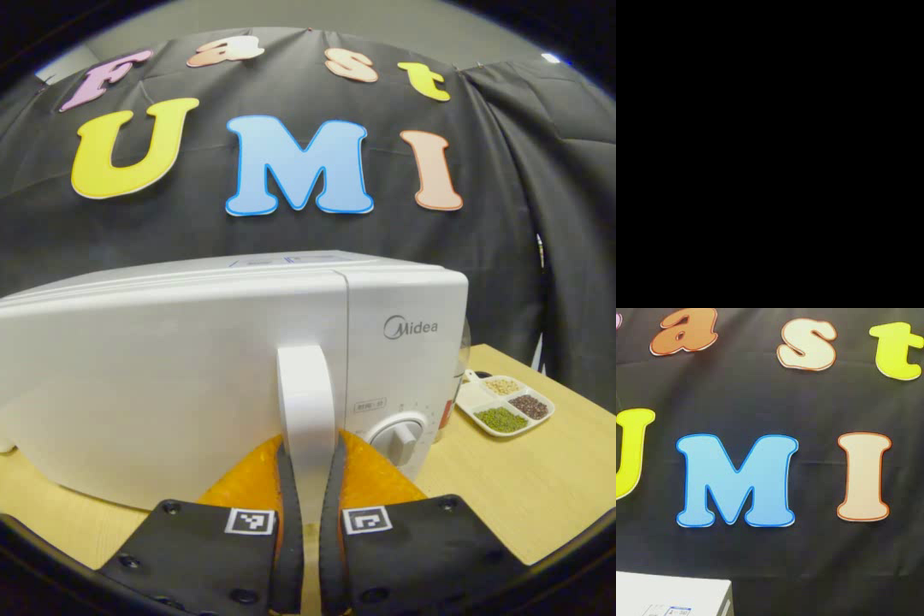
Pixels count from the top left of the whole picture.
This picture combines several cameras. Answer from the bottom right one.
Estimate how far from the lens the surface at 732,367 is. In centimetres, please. Its depth is about 90.1 centimetres.
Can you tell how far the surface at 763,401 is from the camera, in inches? I'd say 35.1 inches.
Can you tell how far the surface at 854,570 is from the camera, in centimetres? 82.3 centimetres or so.
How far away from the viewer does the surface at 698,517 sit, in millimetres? It's 852 millimetres away.
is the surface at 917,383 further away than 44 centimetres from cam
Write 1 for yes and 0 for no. 1
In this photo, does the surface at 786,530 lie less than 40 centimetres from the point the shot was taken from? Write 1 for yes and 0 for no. 0
